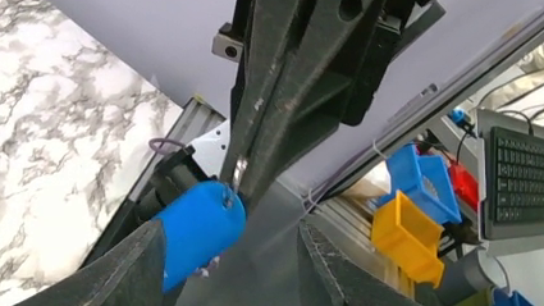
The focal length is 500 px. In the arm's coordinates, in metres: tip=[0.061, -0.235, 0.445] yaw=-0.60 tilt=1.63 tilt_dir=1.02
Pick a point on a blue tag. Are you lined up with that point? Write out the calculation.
Blue tag: pixel (201, 229)
Spot straight below the gripper: (182, 273)
Gap right in the image ≈ -0.001 m
Gap up in the image ≈ 0.009 m
Image right, in the arm's axes = (cos(yaw), sin(yaw)) = (cos(-0.60), sin(-0.60)) = (0.825, -0.565)
Image up, in the arm's axes = (-sin(yaw), cos(yaw)) = (0.565, 0.825)
Move = gap right * image right + gap up * image up = -0.001 * (0.825, -0.565) + 0.009 * (0.565, 0.825) = (0.004, 0.008) m
New position = tip + move = (0.061, -0.235) + (0.004, 0.008) = (0.065, -0.227) m
Distance to move = sqrt(0.004^2 + 0.008^2) = 0.009 m
Lined up (within 0.02 m)? 0.009 < 0.02, so yes
